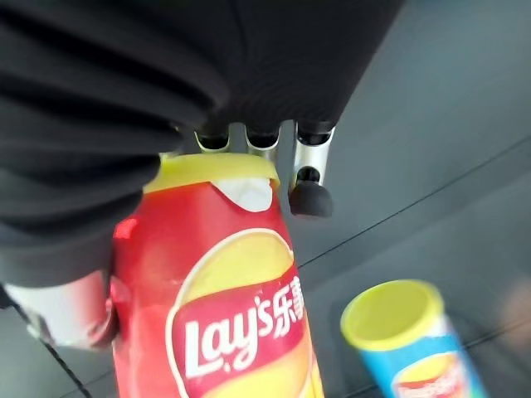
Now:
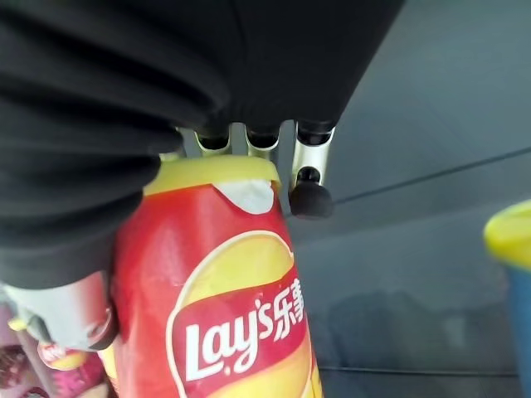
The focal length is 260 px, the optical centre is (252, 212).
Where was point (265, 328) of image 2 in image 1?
moved
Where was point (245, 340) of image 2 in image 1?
moved
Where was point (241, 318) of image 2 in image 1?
moved
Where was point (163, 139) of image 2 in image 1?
on the gripper
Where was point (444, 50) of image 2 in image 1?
hidden
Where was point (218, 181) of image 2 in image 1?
moved
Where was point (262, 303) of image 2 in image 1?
moved
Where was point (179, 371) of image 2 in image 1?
moved
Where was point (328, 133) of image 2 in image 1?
on the gripper
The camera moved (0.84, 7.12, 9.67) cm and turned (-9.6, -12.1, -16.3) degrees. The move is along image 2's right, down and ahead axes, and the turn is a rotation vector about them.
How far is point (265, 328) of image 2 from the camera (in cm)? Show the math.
Match in image 1: it moved, so can't triangulate
Depth by eye ≈ 7.9 cm
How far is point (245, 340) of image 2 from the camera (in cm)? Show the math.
Match in image 1: it moved, so can't triangulate
Depth by eye ≈ 7.5 cm
